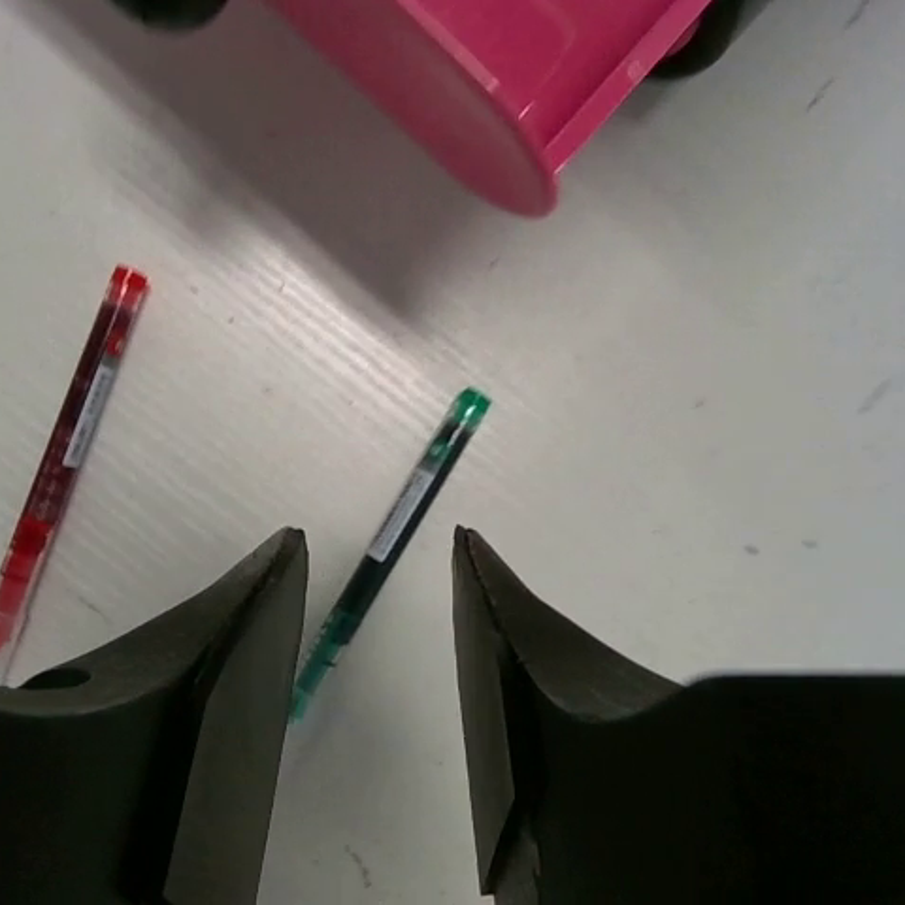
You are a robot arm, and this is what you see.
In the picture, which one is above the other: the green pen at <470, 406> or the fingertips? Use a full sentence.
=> The green pen at <470, 406> appears above the fingertips in the picture.
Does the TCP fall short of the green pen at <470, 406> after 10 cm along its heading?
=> no
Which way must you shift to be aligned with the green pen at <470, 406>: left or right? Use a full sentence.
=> The side of the gripper that the green pen at <470, 406> is on is the right.
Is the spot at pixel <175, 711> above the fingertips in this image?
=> No.
